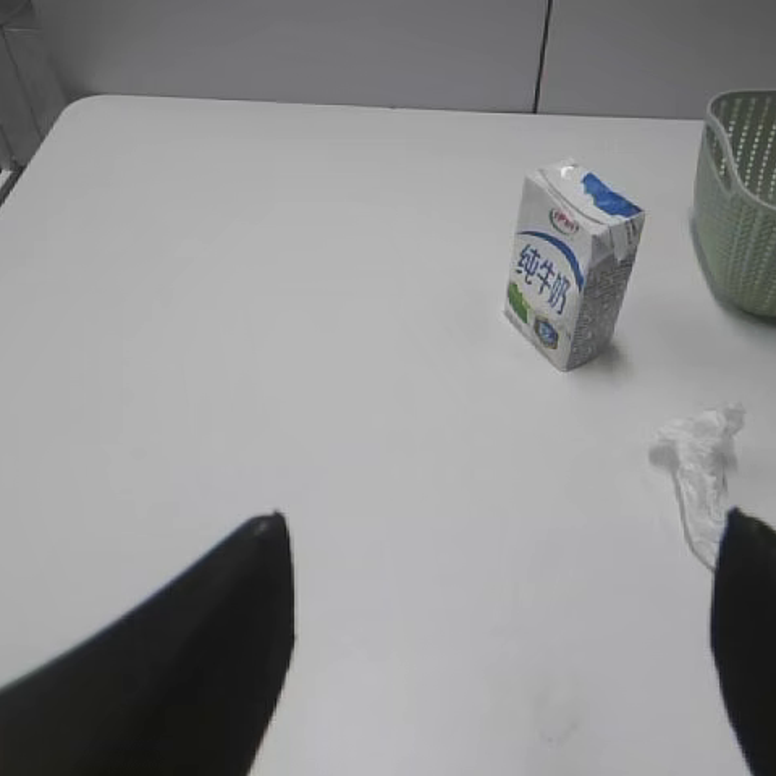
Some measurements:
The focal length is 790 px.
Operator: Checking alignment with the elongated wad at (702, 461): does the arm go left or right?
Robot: Right.
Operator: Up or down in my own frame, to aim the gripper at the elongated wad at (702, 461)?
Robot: Down.
